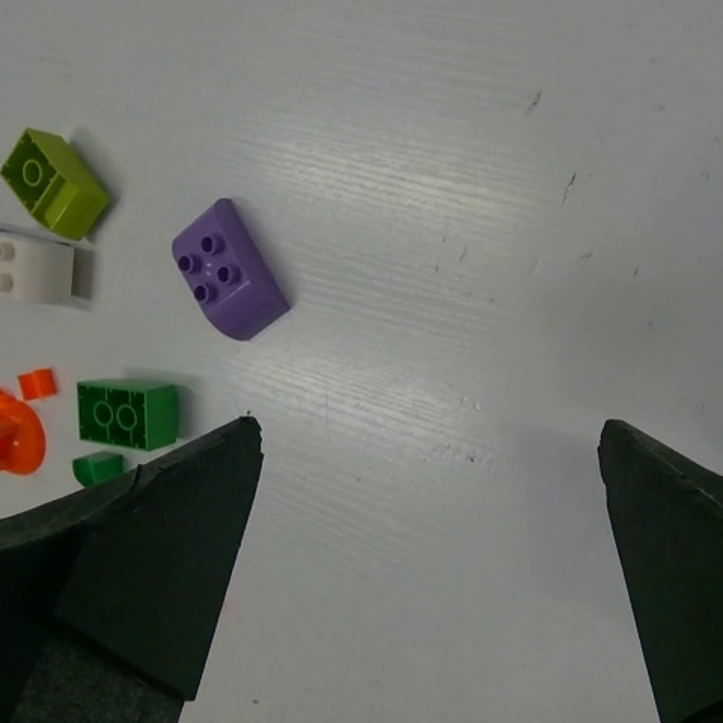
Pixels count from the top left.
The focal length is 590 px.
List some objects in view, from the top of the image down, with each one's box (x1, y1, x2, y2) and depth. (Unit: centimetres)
1. green toy block: [0, 128, 110, 239], 29.9 cm
2. purple toy block: [172, 199, 289, 340], 27.3 cm
3. orange toy piece: [18, 368, 57, 401], 33.8 cm
4. green toy block: [77, 380, 179, 450], 30.3 cm

